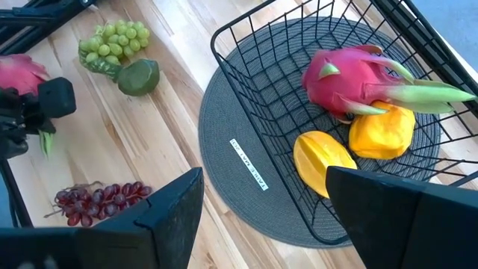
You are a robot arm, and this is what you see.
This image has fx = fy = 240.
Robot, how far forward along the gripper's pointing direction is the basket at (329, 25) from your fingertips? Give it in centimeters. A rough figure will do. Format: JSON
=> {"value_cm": 35}
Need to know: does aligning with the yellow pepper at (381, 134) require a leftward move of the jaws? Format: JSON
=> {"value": false}
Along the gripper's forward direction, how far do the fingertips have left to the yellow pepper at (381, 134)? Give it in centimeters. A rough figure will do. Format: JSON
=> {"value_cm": 20}
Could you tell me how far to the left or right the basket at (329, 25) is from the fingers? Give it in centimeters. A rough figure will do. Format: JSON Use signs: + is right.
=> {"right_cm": 13}
